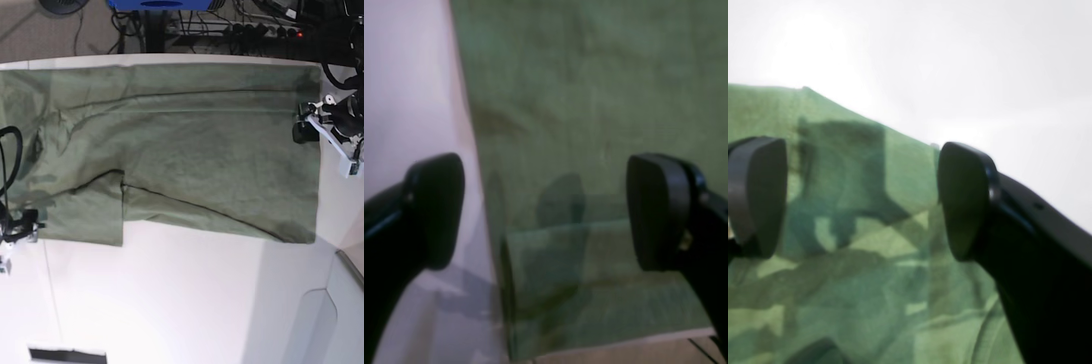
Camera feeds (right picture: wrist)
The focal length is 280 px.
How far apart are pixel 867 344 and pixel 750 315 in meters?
0.061

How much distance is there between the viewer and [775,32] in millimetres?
97

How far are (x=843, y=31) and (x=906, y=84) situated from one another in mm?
32

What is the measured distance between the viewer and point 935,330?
5.80 inches

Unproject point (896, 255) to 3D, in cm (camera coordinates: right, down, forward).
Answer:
(-0.7, 3.5, 13.2)

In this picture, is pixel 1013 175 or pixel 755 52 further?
pixel 1013 175

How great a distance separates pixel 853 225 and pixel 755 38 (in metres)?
0.085

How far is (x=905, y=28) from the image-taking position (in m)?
0.110

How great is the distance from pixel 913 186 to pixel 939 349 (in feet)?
0.298

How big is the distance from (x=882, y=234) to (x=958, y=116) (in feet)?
0.202

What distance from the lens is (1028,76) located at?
0.128m

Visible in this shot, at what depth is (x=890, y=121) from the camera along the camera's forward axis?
116 mm

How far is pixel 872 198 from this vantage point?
0.122 meters

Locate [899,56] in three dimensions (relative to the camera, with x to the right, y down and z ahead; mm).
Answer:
(-5, -50, 111)

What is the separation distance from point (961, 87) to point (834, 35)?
5.5cm

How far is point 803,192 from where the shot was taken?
0.378ft

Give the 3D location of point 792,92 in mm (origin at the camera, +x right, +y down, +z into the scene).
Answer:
(-46, -36, 103)

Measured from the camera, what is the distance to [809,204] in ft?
0.383

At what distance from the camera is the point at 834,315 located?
13.3 centimetres
